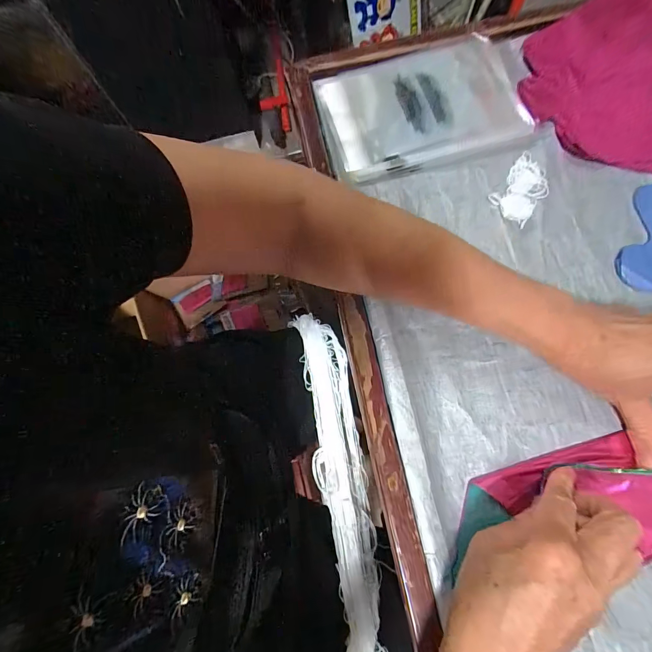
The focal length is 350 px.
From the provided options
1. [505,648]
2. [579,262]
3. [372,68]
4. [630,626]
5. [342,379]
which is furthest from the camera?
[342,379]

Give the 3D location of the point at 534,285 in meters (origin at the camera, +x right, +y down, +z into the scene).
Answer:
(0.160, -0.031, 0.267)

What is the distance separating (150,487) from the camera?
0.20 meters

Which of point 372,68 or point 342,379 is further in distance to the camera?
point 342,379

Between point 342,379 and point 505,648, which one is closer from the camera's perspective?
point 505,648

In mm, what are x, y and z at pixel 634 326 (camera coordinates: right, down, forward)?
(222, 0, 251)

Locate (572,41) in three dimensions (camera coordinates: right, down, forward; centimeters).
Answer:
(27.5, -31.8, 39.0)

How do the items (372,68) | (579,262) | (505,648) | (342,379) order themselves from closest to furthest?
(505,648) → (579,262) → (372,68) → (342,379)

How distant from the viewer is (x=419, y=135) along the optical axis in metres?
0.36

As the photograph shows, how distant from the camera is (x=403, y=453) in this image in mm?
278

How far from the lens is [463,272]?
0.25m

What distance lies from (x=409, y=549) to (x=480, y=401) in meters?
0.13

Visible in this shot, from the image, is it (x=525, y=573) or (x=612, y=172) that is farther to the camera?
(x=612, y=172)

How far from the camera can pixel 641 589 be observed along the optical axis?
0.827 feet

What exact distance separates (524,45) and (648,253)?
10.48 inches

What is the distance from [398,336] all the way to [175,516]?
21.2 centimetres

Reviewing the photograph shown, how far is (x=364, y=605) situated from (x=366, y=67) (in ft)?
1.97

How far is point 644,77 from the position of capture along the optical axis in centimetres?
38.7

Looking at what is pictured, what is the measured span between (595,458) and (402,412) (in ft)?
0.51

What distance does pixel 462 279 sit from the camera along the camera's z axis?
0.818 ft

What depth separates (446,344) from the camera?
309mm

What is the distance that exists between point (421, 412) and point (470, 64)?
0.37 metres

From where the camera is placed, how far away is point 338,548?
41.4 cm
